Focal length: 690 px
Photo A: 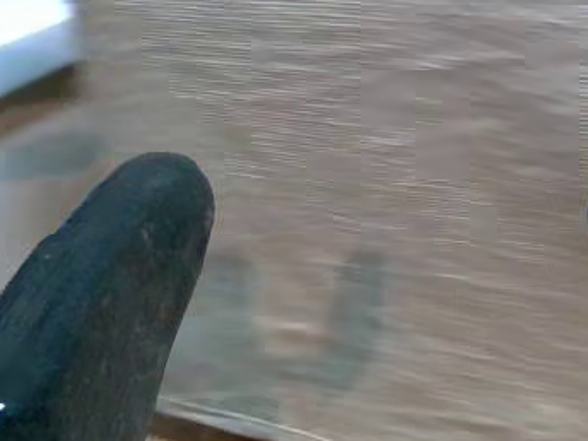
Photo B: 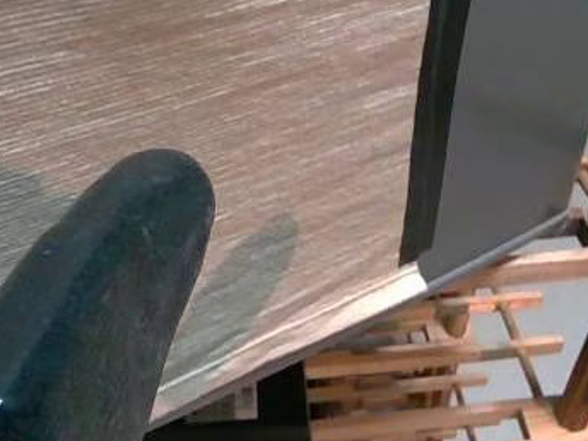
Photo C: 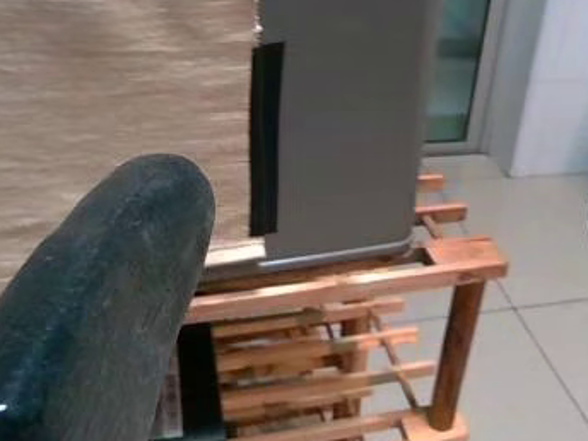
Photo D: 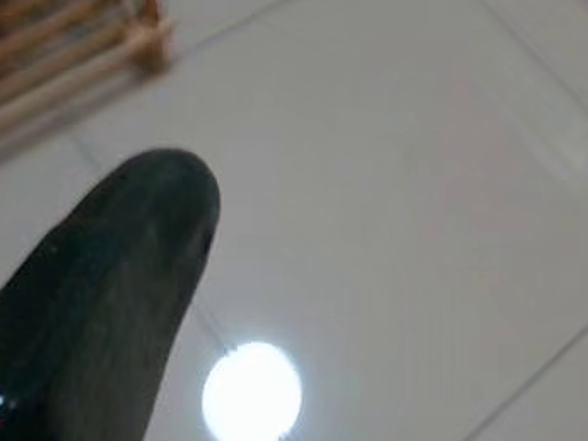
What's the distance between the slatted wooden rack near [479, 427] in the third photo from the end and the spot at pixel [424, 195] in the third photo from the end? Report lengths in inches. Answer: 11.3 in
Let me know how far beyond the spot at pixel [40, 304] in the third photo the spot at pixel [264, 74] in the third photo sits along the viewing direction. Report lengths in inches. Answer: 11.0 in
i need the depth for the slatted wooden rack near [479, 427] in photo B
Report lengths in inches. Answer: 19.4 in
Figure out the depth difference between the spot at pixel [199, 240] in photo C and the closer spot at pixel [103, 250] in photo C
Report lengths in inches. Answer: 1.0 in
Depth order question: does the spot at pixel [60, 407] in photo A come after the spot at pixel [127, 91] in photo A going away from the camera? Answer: No
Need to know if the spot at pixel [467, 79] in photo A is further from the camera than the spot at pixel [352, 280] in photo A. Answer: No
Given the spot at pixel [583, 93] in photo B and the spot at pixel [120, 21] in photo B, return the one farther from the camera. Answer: The spot at pixel [583, 93] in photo B
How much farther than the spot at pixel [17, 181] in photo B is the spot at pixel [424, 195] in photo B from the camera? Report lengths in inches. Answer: 4.5 in
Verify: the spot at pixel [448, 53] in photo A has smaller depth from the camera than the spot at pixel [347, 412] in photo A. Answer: Yes
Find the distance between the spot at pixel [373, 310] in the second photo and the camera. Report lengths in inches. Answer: 10.9 in
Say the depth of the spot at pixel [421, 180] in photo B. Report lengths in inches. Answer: 10.2 in
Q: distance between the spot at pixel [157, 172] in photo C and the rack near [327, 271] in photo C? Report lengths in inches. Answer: 13.5 in
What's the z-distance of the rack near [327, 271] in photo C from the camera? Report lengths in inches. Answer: 17.0 in
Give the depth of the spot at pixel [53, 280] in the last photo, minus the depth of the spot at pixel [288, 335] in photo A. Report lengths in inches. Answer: -9.8 in
